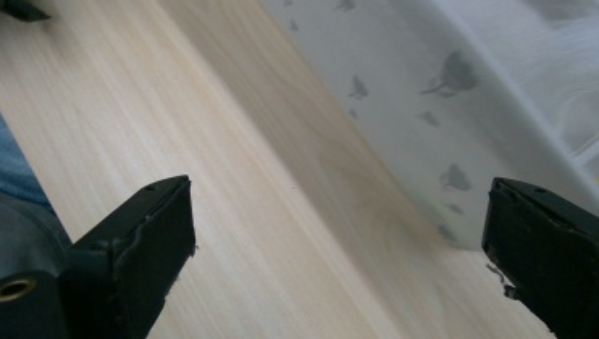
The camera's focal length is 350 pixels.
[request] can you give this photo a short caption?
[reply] a black gripper hovers over a table beside a pale container.
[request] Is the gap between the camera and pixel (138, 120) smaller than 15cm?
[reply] Nope.
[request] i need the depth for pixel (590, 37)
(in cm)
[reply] It's roughly 33.8cm from the lens.
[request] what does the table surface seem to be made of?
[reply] it looks like pale wood or a wood-effect laminate.
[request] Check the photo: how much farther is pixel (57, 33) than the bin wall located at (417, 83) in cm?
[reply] Roughly 19.4cm.
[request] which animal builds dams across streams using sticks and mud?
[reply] beavers build dams like that.
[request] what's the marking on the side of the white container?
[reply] small grey leaf- or flower-like shapes
